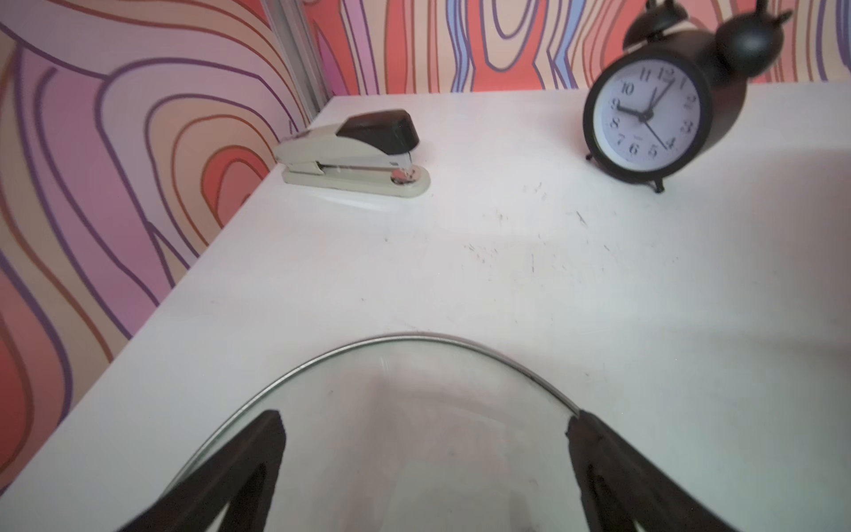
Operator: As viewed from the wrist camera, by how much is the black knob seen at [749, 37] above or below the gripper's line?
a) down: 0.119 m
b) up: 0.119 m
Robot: b
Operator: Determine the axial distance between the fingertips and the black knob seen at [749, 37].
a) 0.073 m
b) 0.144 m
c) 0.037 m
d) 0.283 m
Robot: b
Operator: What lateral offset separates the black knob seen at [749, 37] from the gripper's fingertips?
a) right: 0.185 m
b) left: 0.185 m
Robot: a
